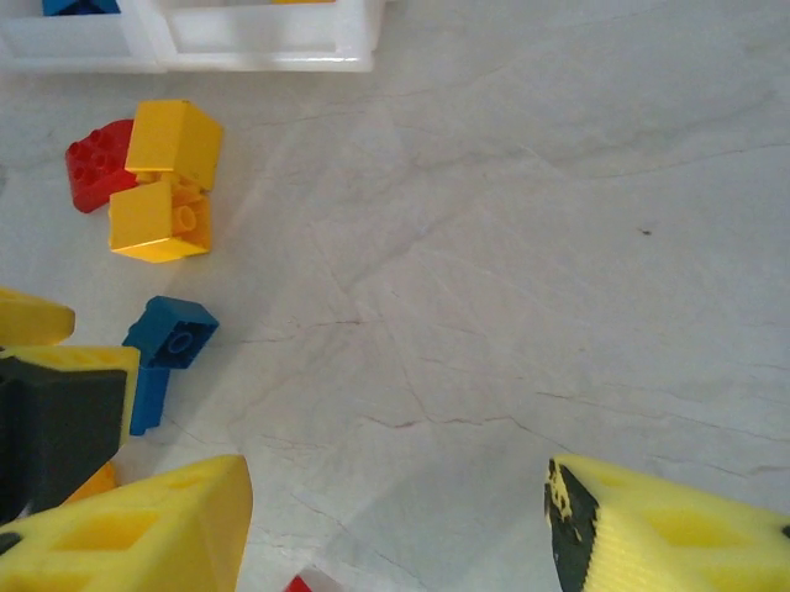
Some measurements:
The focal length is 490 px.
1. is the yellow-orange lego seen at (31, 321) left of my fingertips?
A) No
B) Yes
B)
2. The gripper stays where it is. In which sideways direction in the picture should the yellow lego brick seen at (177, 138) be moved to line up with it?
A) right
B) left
A)
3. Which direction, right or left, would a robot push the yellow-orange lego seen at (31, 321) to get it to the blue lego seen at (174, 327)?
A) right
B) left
A)
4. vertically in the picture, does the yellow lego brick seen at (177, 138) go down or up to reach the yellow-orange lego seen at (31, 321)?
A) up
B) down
B)
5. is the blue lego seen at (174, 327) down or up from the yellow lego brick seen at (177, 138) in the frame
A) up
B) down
B)
